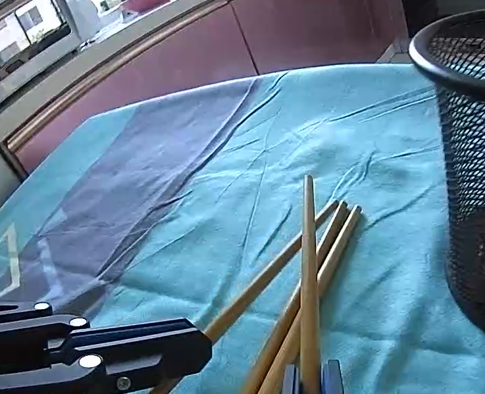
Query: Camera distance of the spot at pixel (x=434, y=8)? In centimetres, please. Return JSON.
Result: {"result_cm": 192.6}
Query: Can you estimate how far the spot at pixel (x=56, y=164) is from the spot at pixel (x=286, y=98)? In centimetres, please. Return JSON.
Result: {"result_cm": 30.3}
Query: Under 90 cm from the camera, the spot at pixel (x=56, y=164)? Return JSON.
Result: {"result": true}
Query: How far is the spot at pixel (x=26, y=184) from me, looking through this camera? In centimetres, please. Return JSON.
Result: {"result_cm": 46.6}
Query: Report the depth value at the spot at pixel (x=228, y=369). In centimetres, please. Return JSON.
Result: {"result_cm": 15.5}
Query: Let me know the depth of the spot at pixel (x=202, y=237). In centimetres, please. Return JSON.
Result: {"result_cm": 23.0}
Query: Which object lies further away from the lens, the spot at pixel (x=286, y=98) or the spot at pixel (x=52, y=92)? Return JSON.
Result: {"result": "spot at pixel (x=52, y=92)"}
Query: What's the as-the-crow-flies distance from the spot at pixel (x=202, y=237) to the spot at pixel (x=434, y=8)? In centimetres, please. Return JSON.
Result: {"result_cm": 229.1}
